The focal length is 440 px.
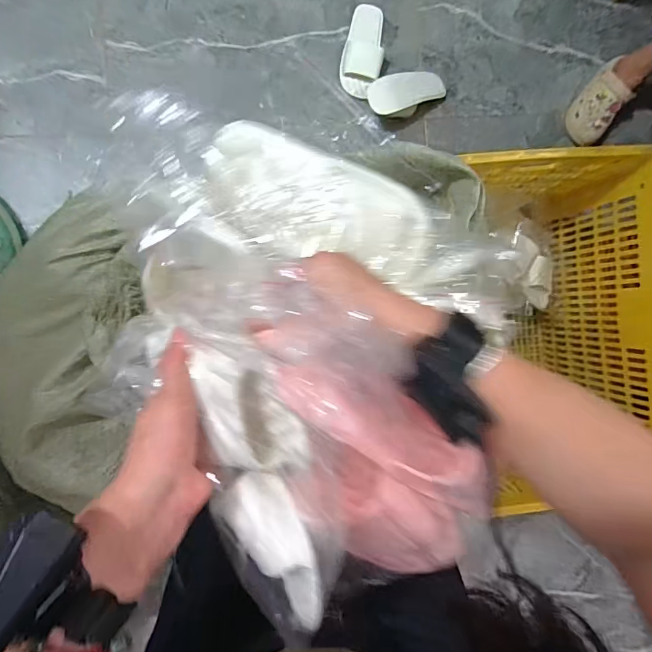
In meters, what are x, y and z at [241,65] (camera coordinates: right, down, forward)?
(-0.218, -0.670, 1.131)

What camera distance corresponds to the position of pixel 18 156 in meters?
1.064

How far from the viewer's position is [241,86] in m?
1.133

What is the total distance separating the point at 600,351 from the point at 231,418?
1.016 meters

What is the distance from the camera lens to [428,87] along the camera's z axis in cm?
117.3

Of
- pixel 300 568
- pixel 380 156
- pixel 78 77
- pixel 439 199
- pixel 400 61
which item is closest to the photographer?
pixel 300 568

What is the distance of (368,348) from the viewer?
0.304 meters

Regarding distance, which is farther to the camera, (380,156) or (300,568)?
(380,156)

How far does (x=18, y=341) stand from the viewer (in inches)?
25.11

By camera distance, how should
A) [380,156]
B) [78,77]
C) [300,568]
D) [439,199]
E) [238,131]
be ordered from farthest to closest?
[78,77]
[439,199]
[380,156]
[238,131]
[300,568]

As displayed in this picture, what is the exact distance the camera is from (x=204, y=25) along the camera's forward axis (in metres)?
1.106

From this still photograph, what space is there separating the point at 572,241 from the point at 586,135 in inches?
13.88

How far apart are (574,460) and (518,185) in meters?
0.882

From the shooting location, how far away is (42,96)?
1051 mm

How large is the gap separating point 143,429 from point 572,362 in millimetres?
1115

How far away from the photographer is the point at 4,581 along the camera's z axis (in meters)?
0.209

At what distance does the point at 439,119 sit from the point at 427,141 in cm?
7.2

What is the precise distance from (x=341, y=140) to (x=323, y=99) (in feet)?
1.965

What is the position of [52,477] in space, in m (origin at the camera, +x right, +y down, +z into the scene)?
(-0.364, 0.201, 0.577)

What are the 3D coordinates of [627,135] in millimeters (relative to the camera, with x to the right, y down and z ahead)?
(880, -557, 1318)

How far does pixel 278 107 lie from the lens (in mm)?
1143

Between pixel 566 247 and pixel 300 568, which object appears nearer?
pixel 300 568

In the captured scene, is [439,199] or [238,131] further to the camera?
[439,199]
